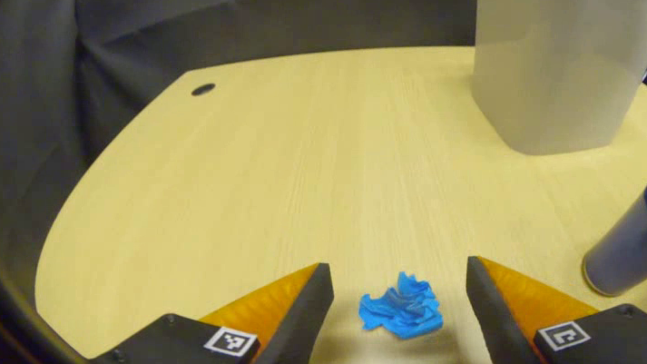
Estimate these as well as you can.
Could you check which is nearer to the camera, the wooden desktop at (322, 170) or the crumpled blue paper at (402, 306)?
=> crumpled blue paper
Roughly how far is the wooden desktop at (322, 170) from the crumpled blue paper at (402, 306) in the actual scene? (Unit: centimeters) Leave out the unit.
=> 20.3
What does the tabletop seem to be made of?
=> Pale wood or wood laminate
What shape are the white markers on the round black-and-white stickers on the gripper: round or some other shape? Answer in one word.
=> Square
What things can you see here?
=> A table, a crumpled blue item, a pale grey bin, a dark cylindrical object, dark fabric and gripper fingers
